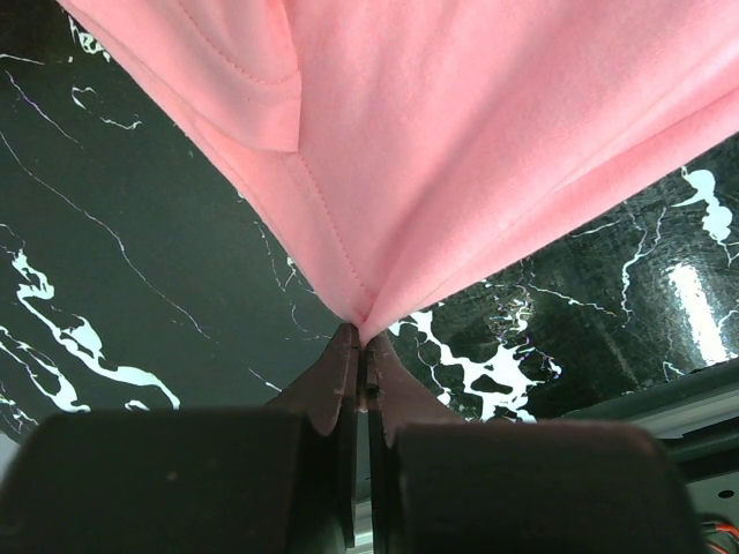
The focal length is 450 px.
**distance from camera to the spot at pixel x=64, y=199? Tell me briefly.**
Relative to the camera, the spot at pixel x=64, y=199 sits at a depth of 0.164 metres.

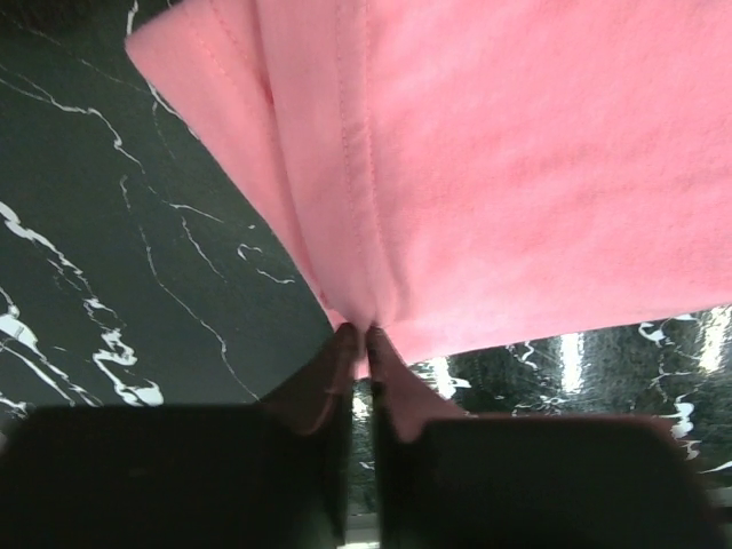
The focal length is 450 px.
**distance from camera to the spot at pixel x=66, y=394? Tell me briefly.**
Relative to the camera, the spot at pixel x=66, y=394 sits at a depth of 0.216 metres.

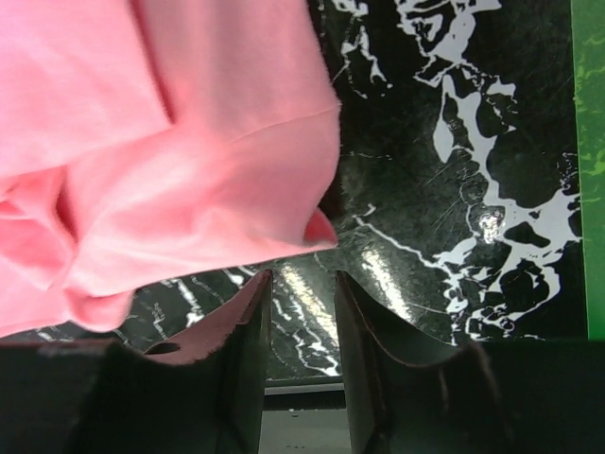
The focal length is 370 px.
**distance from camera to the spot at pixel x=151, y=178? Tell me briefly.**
Relative to the camera, the spot at pixel x=151, y=178 sits at a depth of 0.148 metres.

